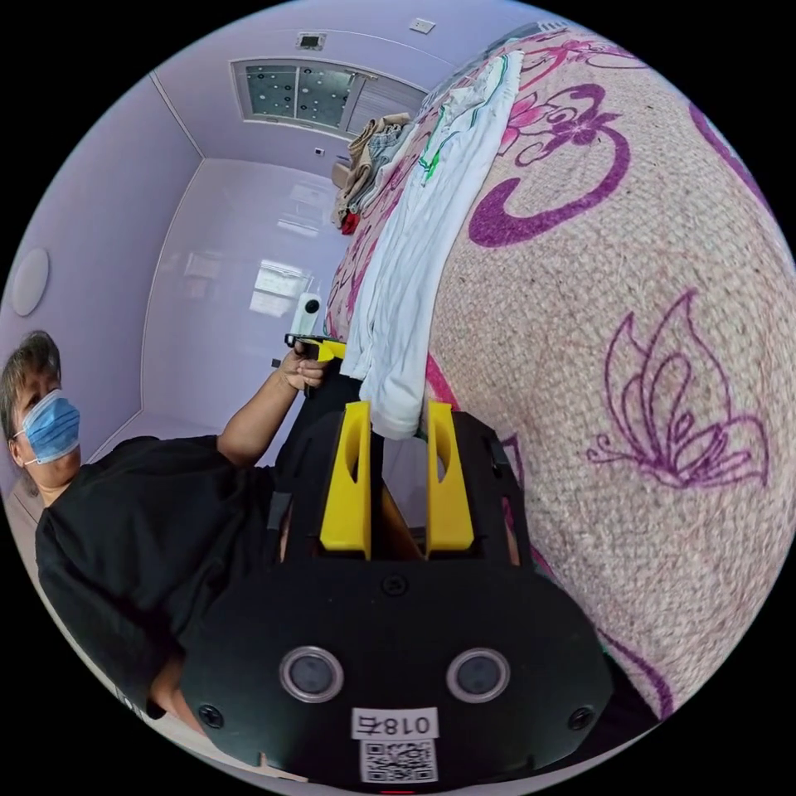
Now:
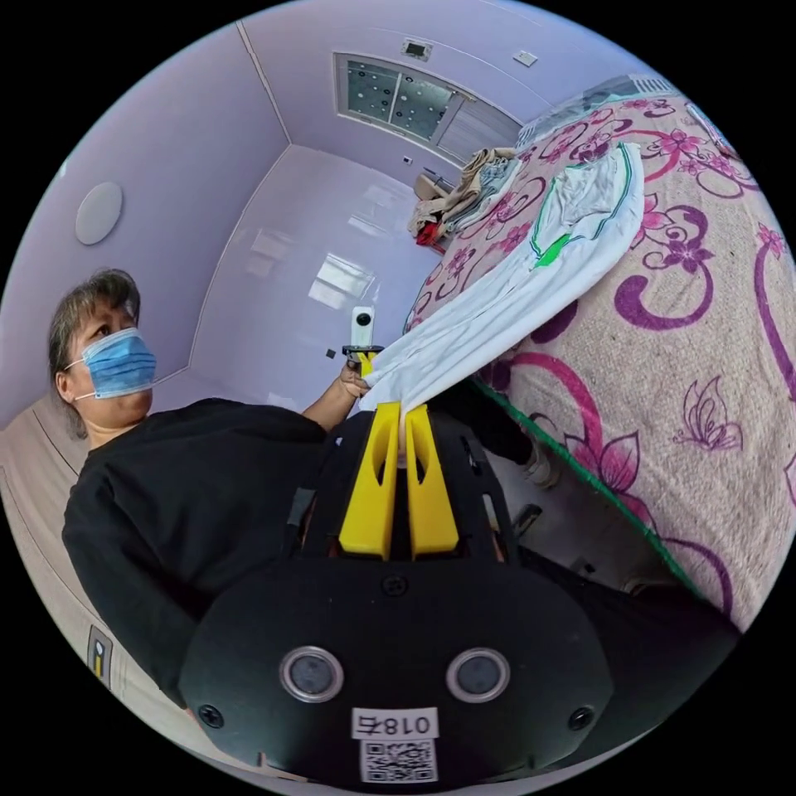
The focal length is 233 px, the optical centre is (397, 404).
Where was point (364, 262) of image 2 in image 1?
[299, 262]
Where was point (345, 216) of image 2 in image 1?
[272, 221]
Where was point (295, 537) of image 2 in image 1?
on the gripper
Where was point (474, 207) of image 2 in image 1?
[371, 183]
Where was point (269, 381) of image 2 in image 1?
[226, 404]
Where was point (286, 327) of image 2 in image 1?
[231, 345]
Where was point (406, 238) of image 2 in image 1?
[332, 230]
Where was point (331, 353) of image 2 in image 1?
[276, 362]
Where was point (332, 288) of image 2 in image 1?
[273, 295]
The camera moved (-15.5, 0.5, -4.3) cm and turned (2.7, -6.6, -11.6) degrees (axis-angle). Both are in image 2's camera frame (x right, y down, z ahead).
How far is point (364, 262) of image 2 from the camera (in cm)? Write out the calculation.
Match in image 1: (299, 262)
Lens distortion: too large to triangulate
Estimated depth ≈ 237.8 cm
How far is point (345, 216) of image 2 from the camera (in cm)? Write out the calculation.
Match in image 1: (272, 221)
Lens distortion: too large to triangulate
Estimated depth ≈ 211.0 cm
